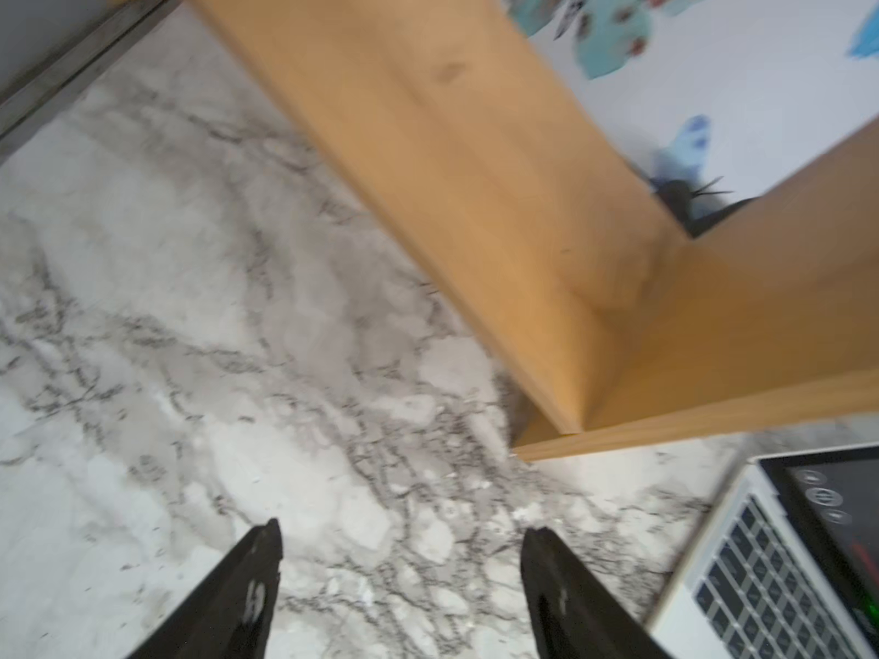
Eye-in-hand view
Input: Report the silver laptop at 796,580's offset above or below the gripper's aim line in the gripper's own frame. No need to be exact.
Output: 0.21 m down.
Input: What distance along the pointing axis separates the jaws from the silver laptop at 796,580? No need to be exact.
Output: 0.12 m.
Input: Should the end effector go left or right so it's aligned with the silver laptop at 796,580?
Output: Right.
